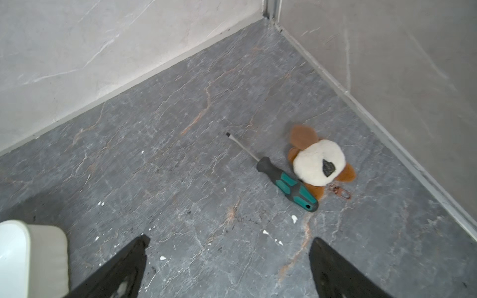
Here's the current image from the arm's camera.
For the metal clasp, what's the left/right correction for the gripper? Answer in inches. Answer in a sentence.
Relative to the jaws, the side-to-side position of the metal clasp is 6.6 inches to the right.
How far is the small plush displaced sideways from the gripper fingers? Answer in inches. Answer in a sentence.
Lining my fingers up with the small plush takes a sideways move of 4.8 inches to the right.
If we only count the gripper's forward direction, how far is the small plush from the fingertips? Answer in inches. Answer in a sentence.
For the fingertips to be even with the small plush, the arm must advance 5.8 inches.
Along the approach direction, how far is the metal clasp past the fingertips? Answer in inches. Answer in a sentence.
Measured along the approach axis, the fingertips are short of the metal clasp by 5.6 inches.
